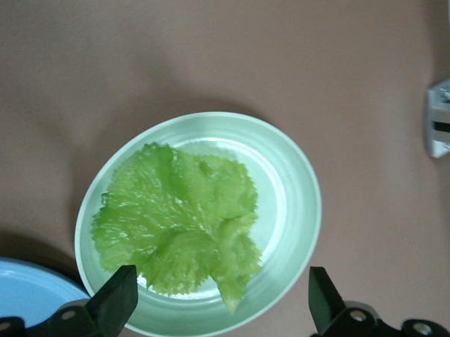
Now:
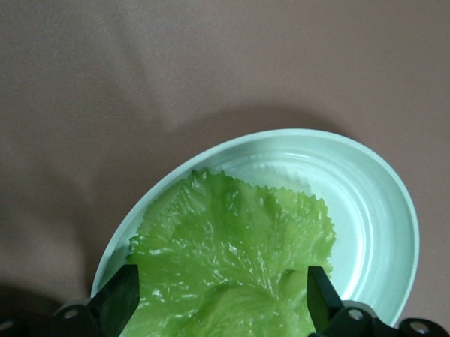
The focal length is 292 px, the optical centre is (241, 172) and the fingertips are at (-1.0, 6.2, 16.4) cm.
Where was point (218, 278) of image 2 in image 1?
[169, 223]
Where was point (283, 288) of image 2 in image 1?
[221, 232]
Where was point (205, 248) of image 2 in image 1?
[156, 197]
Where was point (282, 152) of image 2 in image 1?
[212, 130]
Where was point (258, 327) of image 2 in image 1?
[200, 257]
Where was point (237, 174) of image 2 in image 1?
[178, 146]
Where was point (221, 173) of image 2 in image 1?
[167, 146]
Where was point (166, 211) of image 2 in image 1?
[125, 171]
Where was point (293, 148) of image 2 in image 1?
[220, 126]
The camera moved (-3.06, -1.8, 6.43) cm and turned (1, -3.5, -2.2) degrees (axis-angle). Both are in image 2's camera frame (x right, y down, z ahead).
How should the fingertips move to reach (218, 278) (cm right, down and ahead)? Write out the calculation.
Match in image 1: (169, 223)
Lens distortion: small
With the camera's turn undone = (169, 223) rotated by (-1, 3.5, 2.2) degrees = (185, 225)
Disparity in y = 225 - 278 = -53 px
Pixels from centre = 225 - 172 = 53 px
Depth = (focal length × move down - pixels from centre × move ahead) / disparity = (292 × (-1.8) - 53 × 6.43) / (-53) = (-525.6 - 340.79) / (-53) = -866.39 / (-53) = 16.3 cm
Right of the camera = (x - centre x) × depth / focal length = (218 - 241) × 16.3 / 292 = -1.3 cm
Down from the camera = (y - centre y) × depth / focal length = (278 - 172) × 16.3 / 292 = 5.9 cm
From the fingertips = (right, down, depth) - fingertips = (-1.3, 5.9, 16.3) - (-1.0, 6.2, 16.4) = (-0.3, -0.3, -0.1) cm
Between the fingers? yes
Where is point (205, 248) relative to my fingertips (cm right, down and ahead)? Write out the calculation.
Match in image 1: (156, 197)
Lens distortion: small
With the camera's turn undone = (156, 197) rotated by (-1, 3.5, 2.2) degrees = (174, 199)
Disparity in y = 199 - 248 = -49 px
Pixels from centre = 199 - 172 = 27 px
Depth = (focal length × move down - pixels from centre × move ahead) / disparity = (292 × (-1.8) - 27 × 6.43) / (-49) = (-525.6 - 173.61) / (-49) = -699.21 / (-49) = 14.3 cm
Right of the camera = (x - centre x) × depth / focal length = (205 - 241) × 14.3 / 292 = -1.8 cm
Down from the camera = (y - centre y) × depth / focal length = (248 - 172) × 14.3 / 292 = 3.7 cm
From the fingertips = (right, down, depth) - fingertips = (-1.8, 3.7, 14.3) - (-1.0, 6.2, 16.4) = (-0.8, -2.5, -2.1) cm
Between the fingers? no
